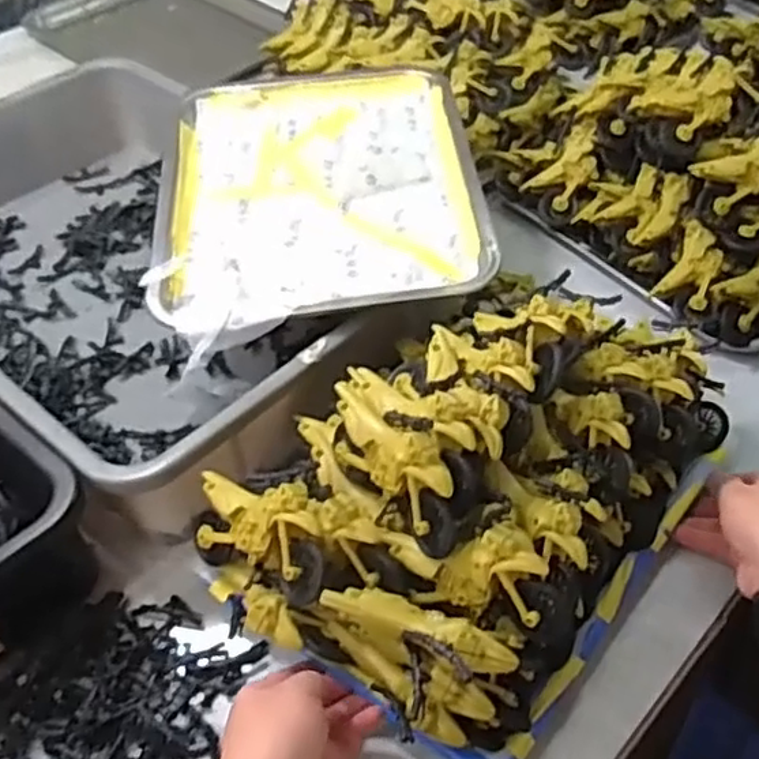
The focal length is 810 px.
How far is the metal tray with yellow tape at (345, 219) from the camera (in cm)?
69.3
